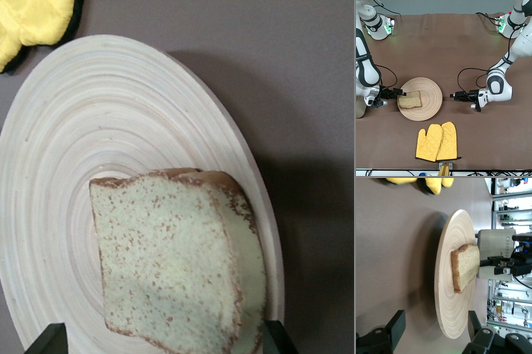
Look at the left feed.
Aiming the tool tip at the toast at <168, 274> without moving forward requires 0.1 cm right and 1.9 cm up.
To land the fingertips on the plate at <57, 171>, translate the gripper 10.2 cm left, 7.5 cm up and 13.8 cm forward.
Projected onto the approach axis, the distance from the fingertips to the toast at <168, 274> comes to 2.5 cm.
